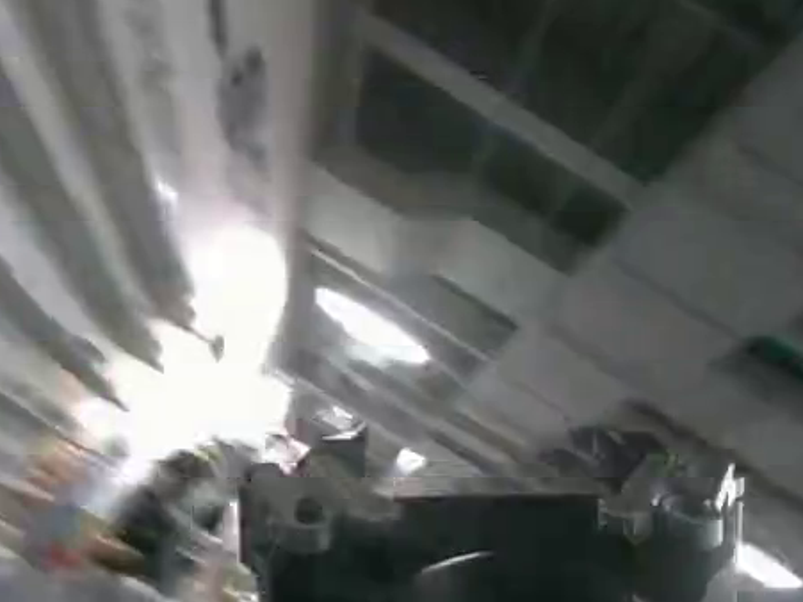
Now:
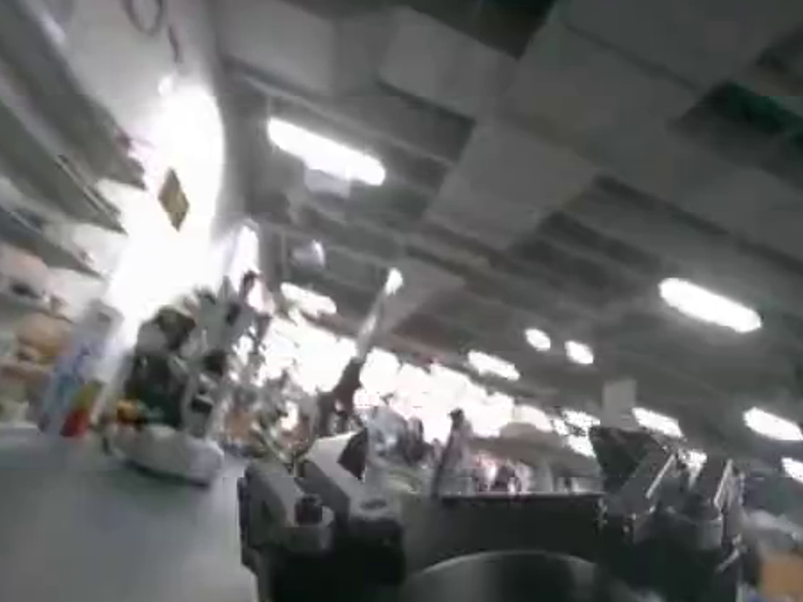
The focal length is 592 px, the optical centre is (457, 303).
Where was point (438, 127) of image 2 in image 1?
[482, 323]
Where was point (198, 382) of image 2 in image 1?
[189, 535]
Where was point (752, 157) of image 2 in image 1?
[787, 406]
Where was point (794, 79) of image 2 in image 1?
out of view
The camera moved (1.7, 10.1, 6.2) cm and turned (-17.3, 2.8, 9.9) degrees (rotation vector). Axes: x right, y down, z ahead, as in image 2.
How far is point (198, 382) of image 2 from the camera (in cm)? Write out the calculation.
In image 1: (189, 535)
Lens distortion: small
Without the rotation = (189, 535) rotated by (17.3, -2.8, -9.9) degrees = (203, 390)
Shift in y = 390 - 382 = 8 px, too small to triangulate
Depth: about 491.5 cm
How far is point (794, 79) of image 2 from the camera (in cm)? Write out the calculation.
In image 1: out of view, so can't triangulate
Depth: about 366.7 cm
